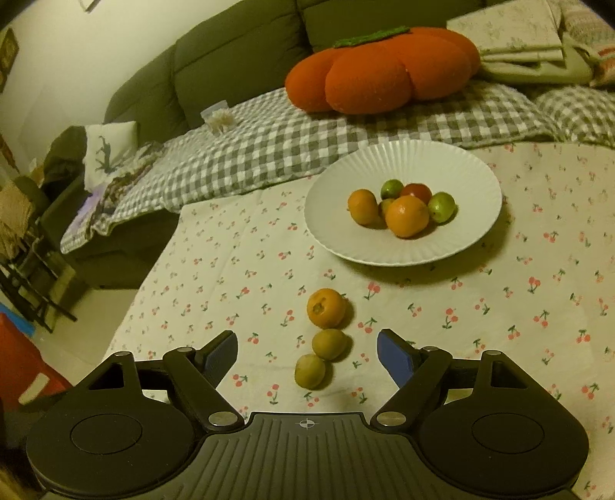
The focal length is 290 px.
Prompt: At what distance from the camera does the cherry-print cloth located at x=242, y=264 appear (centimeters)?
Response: 36.3 cm

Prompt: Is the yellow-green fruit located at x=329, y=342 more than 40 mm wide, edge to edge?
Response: no

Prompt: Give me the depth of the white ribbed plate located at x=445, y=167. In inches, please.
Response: 11.8 in

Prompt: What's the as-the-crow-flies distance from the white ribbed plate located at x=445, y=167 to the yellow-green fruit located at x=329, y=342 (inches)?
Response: 9.6 in

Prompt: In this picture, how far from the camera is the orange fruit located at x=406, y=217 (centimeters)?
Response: 25.2 cm

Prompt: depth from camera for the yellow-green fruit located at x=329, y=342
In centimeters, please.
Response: 22.0 cm

